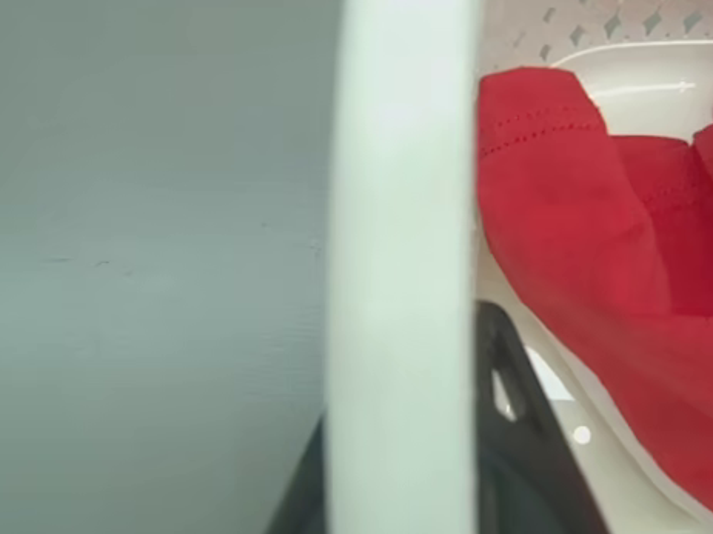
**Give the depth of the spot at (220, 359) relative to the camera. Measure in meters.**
About 0.361m

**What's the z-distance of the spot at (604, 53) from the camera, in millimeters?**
About 224mm

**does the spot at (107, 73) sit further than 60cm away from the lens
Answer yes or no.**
No

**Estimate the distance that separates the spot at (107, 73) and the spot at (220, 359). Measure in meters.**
About 0.151m

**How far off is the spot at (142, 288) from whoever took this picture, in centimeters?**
About 36.4cm

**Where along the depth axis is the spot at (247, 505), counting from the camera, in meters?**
About 0.352m

